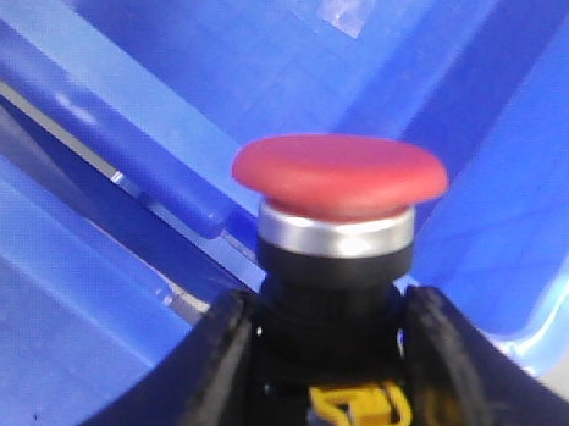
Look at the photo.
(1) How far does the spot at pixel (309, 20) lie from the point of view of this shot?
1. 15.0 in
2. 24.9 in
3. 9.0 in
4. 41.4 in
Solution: 1.
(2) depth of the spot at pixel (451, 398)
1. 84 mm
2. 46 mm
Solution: 1.
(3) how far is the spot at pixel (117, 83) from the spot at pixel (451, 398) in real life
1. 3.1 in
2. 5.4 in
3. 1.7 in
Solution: 2.
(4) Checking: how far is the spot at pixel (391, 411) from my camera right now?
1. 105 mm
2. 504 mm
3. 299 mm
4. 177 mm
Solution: 1.
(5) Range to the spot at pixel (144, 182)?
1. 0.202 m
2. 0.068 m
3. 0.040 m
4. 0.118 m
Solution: 1.
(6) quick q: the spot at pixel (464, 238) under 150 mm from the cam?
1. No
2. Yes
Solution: 1.
